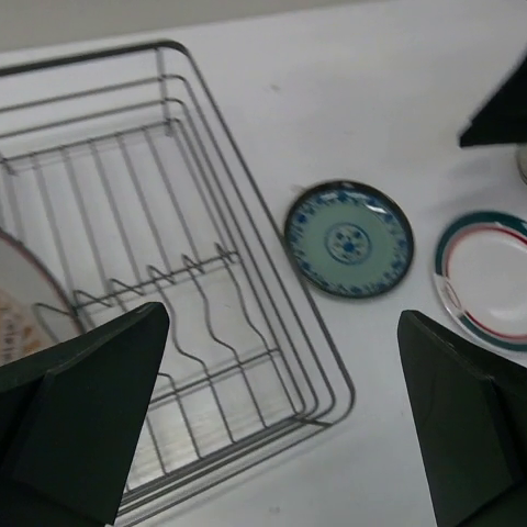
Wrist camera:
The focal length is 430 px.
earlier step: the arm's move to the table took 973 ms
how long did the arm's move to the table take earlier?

it took 973 ms

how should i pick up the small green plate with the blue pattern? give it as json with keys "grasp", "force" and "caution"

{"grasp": "by the rim", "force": "gentle but firm", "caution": "it may be breakable, so don't drop or knock it"}

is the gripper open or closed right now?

the gripper is open.

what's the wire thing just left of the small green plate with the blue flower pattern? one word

rack

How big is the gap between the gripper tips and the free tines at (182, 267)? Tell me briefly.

327 millimetres from the fingertips.

